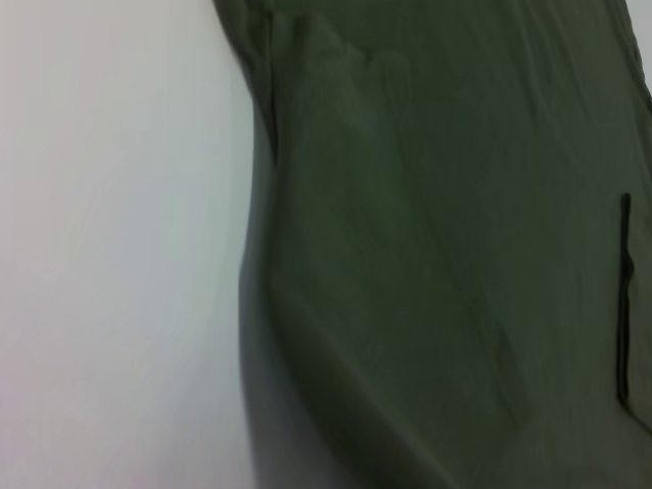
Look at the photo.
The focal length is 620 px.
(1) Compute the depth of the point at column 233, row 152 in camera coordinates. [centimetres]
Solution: 21.7
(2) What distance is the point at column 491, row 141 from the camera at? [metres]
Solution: 0.361
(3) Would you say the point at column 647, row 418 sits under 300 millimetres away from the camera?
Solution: no
